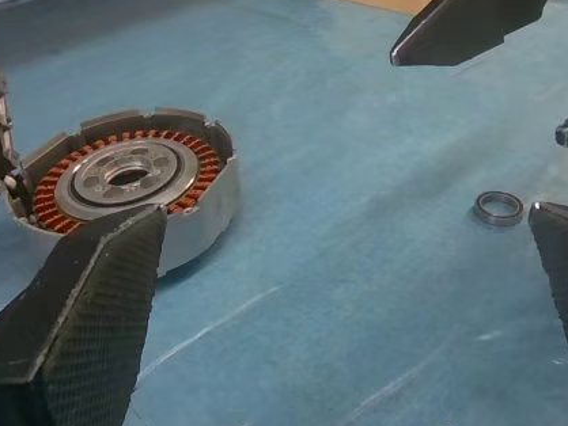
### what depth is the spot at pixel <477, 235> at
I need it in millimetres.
217 millimetres

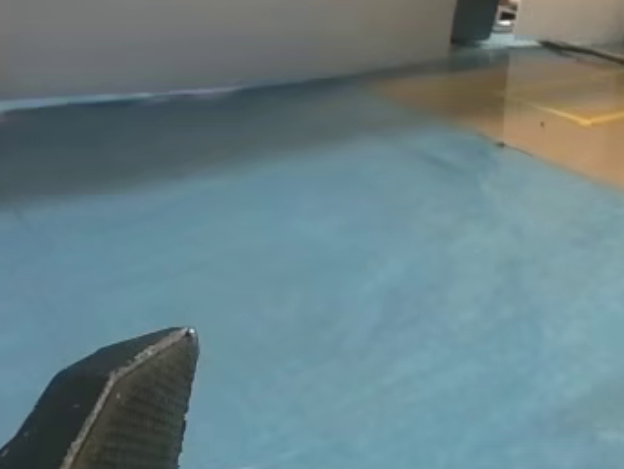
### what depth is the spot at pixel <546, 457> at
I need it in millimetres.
229 millimetres

